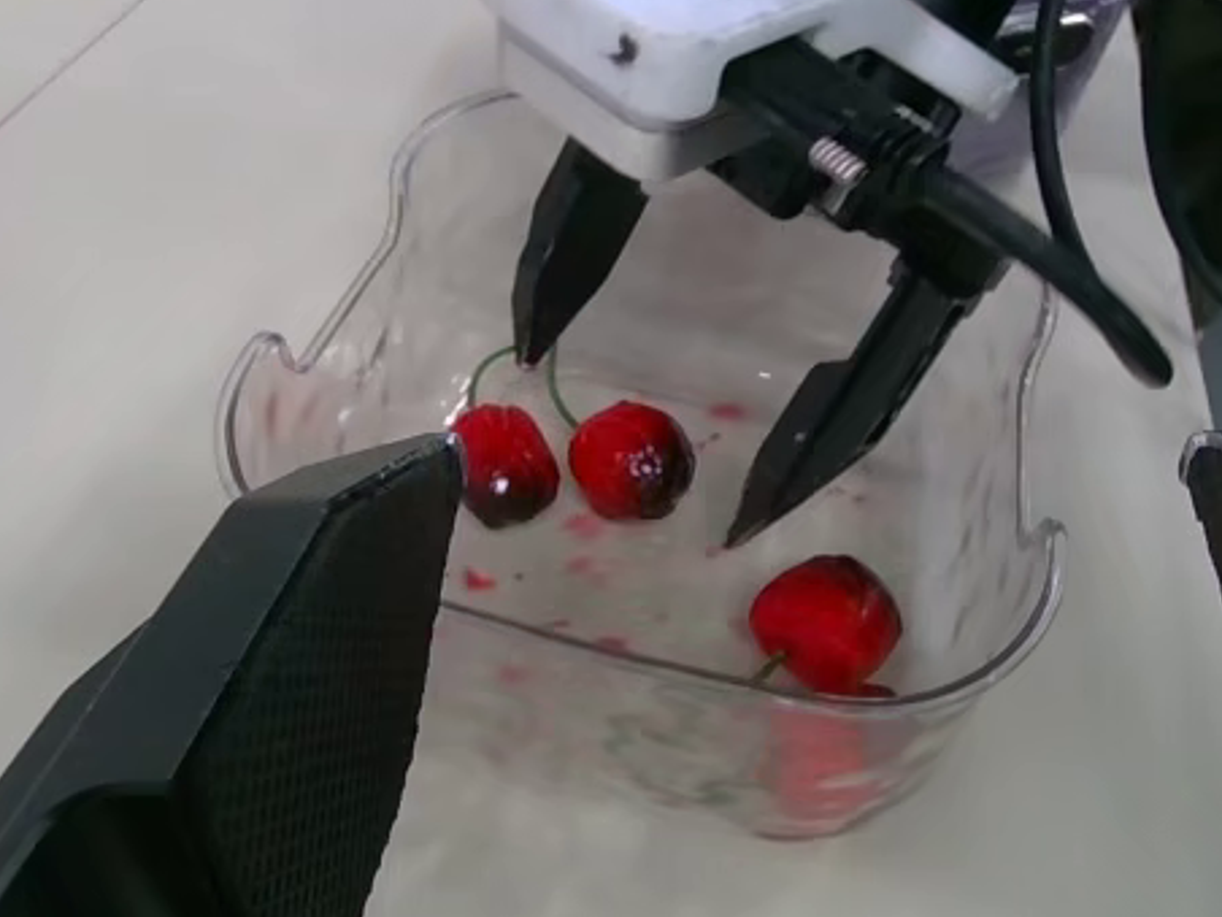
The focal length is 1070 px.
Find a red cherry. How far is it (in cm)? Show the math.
Pixel: (633, 463)
Opposite edges: (606, 412), (661, 514)
Span in the image = √((661 - 606)² + (514 - 412)²) = 116 px
Real span ≈ 2.9 cm
Depth = focal length · real span / span in the image = 1070 · 2.9 / 116 = 26.8 cm
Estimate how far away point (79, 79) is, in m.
0.351
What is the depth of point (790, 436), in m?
0.237
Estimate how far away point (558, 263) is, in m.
0.251
